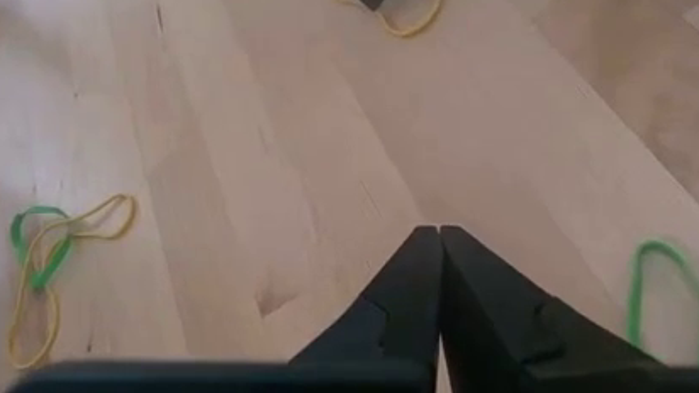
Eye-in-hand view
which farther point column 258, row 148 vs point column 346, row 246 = point column 258, row 148
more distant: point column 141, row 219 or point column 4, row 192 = point column 4, row 192
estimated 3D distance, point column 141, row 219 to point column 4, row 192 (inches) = 6.2
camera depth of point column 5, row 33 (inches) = 20.5
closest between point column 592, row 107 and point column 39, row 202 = point column 592, row 107
